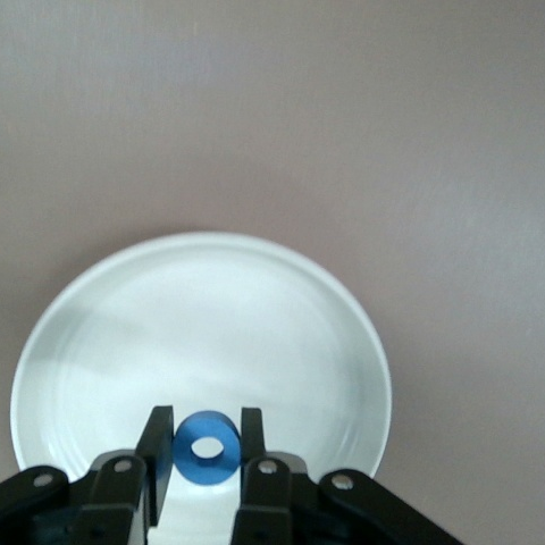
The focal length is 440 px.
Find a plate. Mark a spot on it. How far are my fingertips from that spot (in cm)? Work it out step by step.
Where the fingertips would meet: at (209, 434), depth ≈ 16.4 cm
Plate: at (193, 323), depth ≈ 23.6 cm
Forward = object depth - fingertip depth = 23.6 - 16.4 = 7.2 cm
Right of the fingertips ≈ -1.3 cm
Down from the fingertips ≈ -3.4 cm
Straight-line distance = √(forward² + right² + down²) = √(7.2² + (-1.3)² + (-3.4)²) = 8.1 cm
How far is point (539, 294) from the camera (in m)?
0.258
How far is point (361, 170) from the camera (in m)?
0.236
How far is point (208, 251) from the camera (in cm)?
22.2
